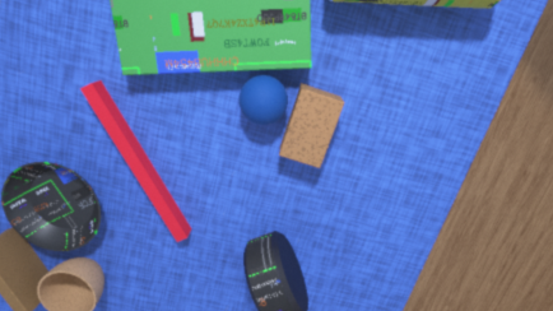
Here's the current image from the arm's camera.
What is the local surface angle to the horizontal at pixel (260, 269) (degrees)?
47

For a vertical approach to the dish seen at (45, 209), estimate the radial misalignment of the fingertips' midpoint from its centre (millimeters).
236

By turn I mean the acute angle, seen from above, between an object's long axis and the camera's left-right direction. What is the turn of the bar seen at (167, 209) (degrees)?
64

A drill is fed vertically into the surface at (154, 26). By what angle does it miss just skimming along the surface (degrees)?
90

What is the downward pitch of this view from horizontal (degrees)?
72

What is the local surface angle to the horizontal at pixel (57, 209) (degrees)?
0

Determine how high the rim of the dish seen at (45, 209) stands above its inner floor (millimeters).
19

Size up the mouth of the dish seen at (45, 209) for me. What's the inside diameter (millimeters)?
91

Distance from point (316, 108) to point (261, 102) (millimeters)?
47

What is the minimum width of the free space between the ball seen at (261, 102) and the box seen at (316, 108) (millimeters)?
6

